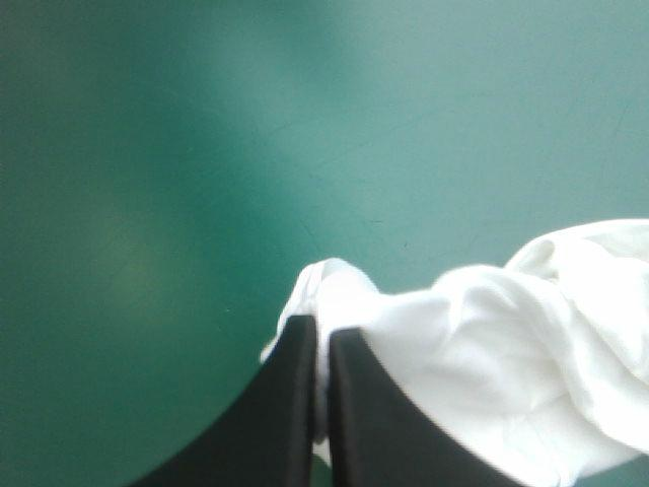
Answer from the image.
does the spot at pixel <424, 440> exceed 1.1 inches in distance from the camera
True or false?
true
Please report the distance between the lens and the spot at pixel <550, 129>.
around 13 inches
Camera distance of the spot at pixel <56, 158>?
around 16 inches
